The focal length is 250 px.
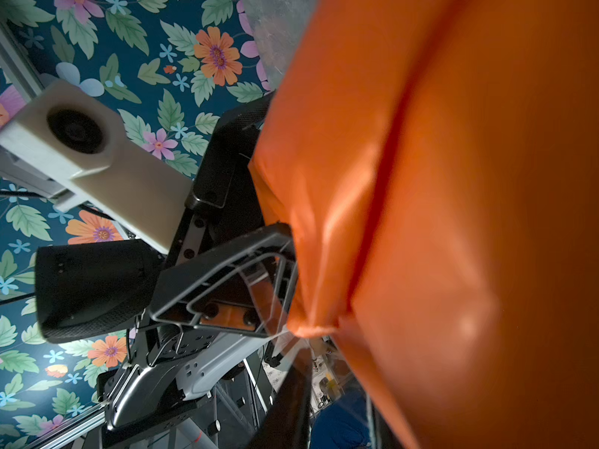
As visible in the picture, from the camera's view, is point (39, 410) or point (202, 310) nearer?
point (202, 310)

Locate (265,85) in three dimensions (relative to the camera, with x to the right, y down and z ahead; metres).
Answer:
(-0.077, -0.316, 0.617)

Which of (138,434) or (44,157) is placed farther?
(138,434)

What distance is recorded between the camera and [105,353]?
72.1 cm

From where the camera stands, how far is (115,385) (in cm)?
35.6

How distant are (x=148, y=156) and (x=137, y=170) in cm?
1.1

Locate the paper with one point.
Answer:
(468, 195)

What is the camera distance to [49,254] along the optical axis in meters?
0.191

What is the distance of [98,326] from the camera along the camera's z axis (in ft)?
0.676

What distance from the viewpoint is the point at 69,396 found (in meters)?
0.728

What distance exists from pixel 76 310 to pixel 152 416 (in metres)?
0.280

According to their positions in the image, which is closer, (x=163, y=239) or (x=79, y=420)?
(x=163, y=239)

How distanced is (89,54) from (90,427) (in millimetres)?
816

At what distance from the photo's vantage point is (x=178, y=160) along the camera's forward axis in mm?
624

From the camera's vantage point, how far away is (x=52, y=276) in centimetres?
18.6

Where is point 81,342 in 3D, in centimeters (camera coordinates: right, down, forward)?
(-50.8, 26.3, 69.3)

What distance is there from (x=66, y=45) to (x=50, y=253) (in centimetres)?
51.2

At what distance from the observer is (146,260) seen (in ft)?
0.699
